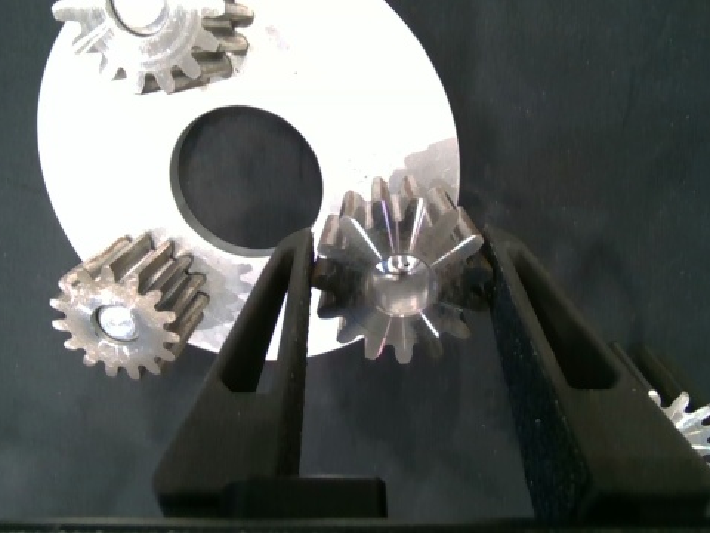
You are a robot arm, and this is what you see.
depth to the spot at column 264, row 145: 0.156 meters.
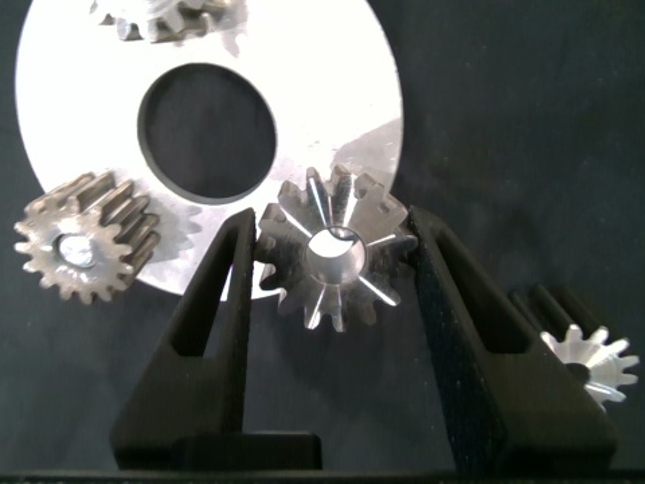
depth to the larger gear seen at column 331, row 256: 0.107 meters.
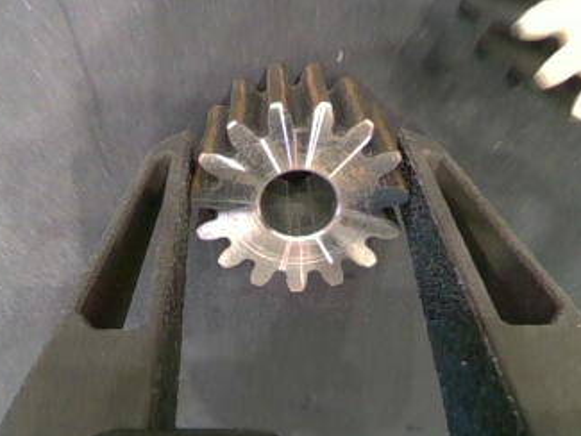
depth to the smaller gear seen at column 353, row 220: 0.111 meters.
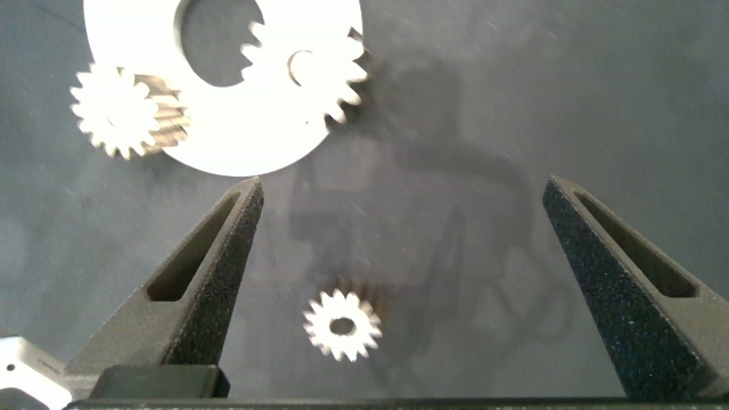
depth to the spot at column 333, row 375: 0.239 meters.
